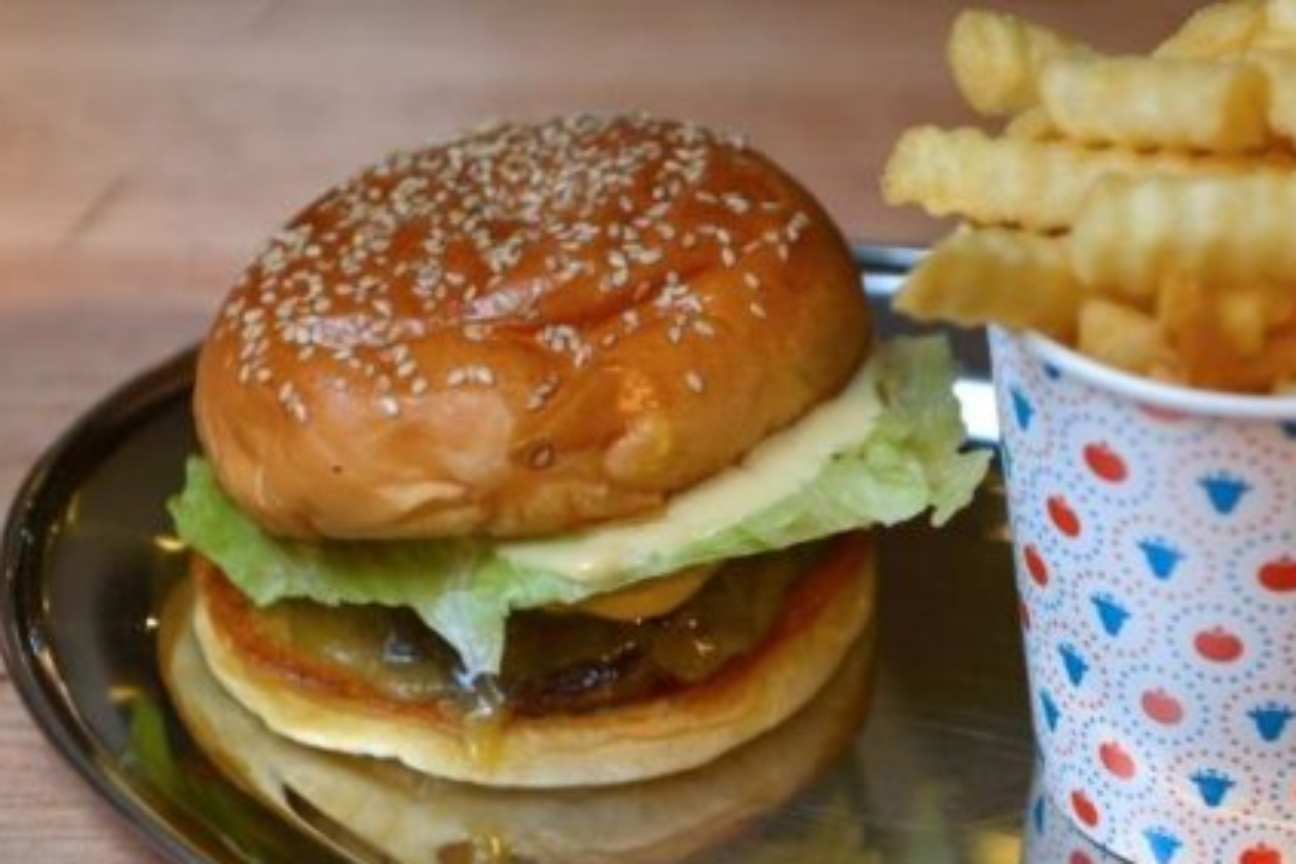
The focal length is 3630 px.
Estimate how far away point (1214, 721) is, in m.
0.515
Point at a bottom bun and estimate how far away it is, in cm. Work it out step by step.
Position in the image: (513, 813)
Edges: (194, 739), (831, 764)
Size in the image = √((831 - 194)² + (764 - 739)²) = 637 px
True size ≈ 9.9 cm
Distance = focal length × true size / size in the image = 3630 × 9.9 / 637 = 56.4 cm
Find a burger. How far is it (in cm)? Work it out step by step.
Position in the image: (549, 454)
Edges: (194, 553), (948, 356)
Size in the image = √((948 - 194)² + (553 - 356)²) = 779 px
True size ≈ 12.3 cm
Distance = focal length × true size / size in the image = 3630 × 12.3 / 779 = 57.3 cm
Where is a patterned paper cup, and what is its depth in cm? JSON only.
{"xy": [1260, 605], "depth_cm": 50.0}
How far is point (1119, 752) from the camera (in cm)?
52.9
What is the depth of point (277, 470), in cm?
56.9
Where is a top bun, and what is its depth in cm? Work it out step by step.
Position in the image: (525, 332)
Edges: (194, 412), (850, 252)
Size in the image = √((850 - 194)² + (412 - 252)²) = 675 px
True size ≈ 10.7 cm
Distance = focal length × true size / size in the image = 3630 × 10.7 / 675 = 57.5 cm
